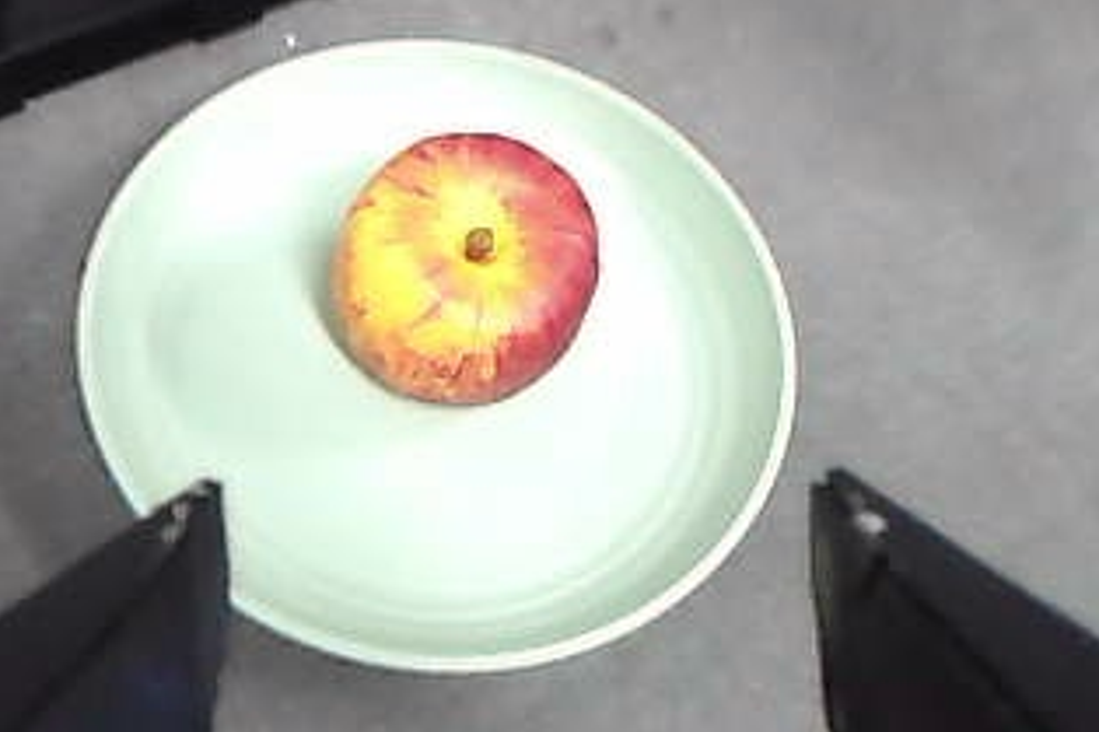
The width across the apple works out to 0.068 meters.
The apple has a depth from the camera of 0.404 meters.
